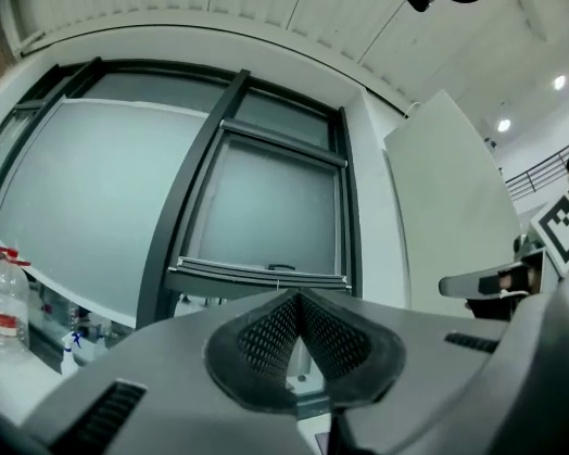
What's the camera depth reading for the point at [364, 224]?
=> The distance from the camera to the point at [364, 224] is 33.6 in.
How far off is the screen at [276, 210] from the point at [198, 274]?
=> The point at [198, 274] and the screen at [276, 210] sit about 19.2 in from each other.
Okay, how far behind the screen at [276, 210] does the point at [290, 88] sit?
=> The distance from the camera to the point at [290, 88] exceeds that to the screen at [276, 210] by 10.2 in.
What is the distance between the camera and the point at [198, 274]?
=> Looking through the camera, the point at [198, 274] is about 24.2 in away.
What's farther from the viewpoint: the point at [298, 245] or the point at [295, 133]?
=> Given the point at [298, 245] and the point at [295, 133], the farther one from the lens is the point at [295, 133].
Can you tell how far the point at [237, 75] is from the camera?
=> Judging by eye, the point at [237, 75] is 36.8 in from the camera.
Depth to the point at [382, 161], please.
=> From the viewpoint of this photo, the point at [382, 161] is 29.8 in away.
